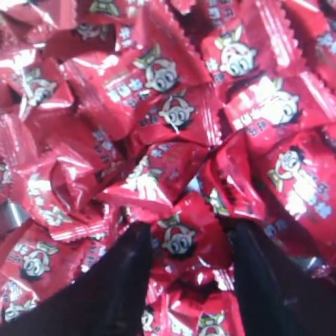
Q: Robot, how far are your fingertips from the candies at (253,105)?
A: Distance is 52 mm.
